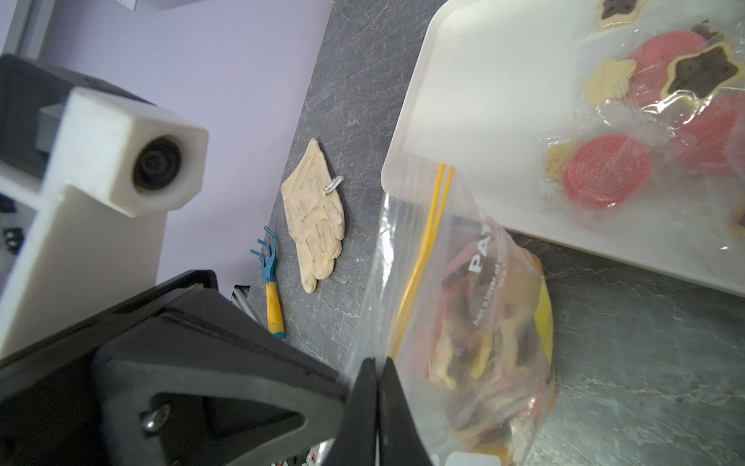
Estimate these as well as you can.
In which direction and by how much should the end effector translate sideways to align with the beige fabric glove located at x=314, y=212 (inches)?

From here, 4.1 inches left.

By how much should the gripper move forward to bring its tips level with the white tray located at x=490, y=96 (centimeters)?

I'd say 23.2 centimeters.

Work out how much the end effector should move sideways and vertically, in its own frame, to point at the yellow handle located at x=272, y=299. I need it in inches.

The gripper should go 7.3 inches left and 9.1 inches down.

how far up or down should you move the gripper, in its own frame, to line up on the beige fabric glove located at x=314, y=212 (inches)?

Move the gripper 3.5 inches down.

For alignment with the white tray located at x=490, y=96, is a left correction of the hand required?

Nope.

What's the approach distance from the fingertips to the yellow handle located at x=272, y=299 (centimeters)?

About 30.2 centimeters, forward only.

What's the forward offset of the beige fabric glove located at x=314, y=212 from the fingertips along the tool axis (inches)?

13.5 inches or so.

